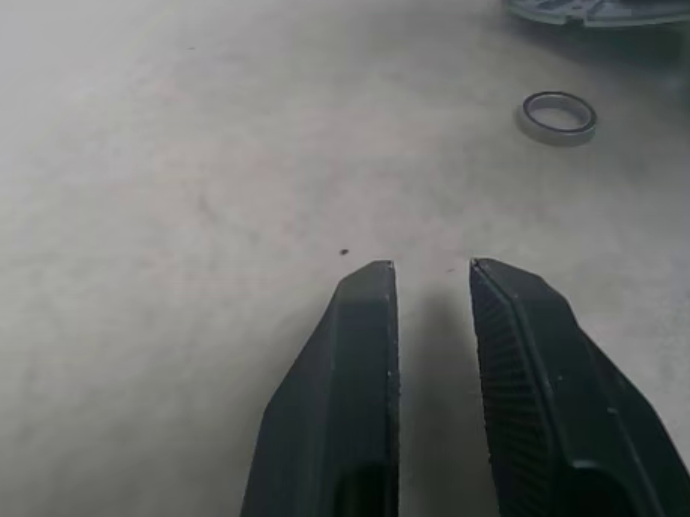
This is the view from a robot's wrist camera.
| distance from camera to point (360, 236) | 13 cm |
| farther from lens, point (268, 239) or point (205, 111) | Point (205, 111) |
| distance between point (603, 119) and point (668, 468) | 12 cm |
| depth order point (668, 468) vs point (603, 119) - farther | Point (603, 119) |
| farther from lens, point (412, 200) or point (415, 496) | Point (412, 200) |
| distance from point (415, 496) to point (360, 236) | 6 cm |
